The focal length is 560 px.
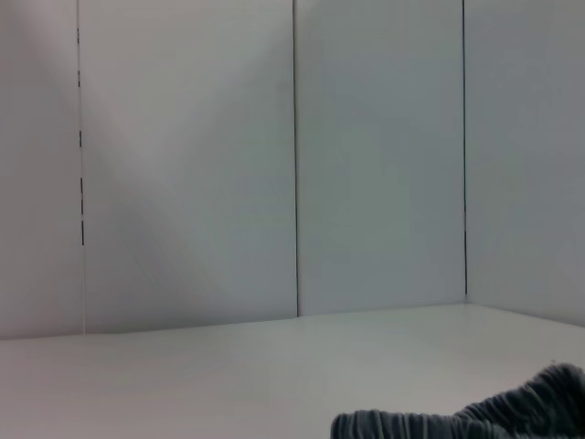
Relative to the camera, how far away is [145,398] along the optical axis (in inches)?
23.90

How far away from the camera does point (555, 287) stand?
3.340 ft

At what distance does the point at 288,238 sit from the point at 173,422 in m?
0.585

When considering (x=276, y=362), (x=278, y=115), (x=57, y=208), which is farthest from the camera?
(x=278, y=115)

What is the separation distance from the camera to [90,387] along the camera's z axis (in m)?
0.654

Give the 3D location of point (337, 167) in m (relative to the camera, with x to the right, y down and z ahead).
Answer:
(0.102, -0.111, 1.117)

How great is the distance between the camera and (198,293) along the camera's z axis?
1.028m

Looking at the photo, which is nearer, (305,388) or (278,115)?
(305,388)

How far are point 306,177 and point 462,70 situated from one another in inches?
17.14

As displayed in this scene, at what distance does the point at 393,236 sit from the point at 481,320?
0.789 ft

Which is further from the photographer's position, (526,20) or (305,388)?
(526,20)

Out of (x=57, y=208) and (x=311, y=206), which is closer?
(x=57, y=208)

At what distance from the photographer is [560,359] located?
735 millimetres

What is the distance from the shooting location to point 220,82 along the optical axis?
1.044 m

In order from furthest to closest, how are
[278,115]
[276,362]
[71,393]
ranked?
[278,115] → [276,362] → [71,393]

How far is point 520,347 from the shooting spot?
81.3 centimetres

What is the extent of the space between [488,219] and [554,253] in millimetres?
168

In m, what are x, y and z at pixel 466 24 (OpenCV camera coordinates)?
(0.391, -0.432, 1.222)

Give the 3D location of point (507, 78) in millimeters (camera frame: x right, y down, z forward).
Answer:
(441, -289, 1121)

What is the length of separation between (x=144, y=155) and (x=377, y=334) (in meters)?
0.514

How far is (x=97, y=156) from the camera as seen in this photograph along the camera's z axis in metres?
0.978

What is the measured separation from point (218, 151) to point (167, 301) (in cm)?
29.2

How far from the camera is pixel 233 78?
105.1 cm
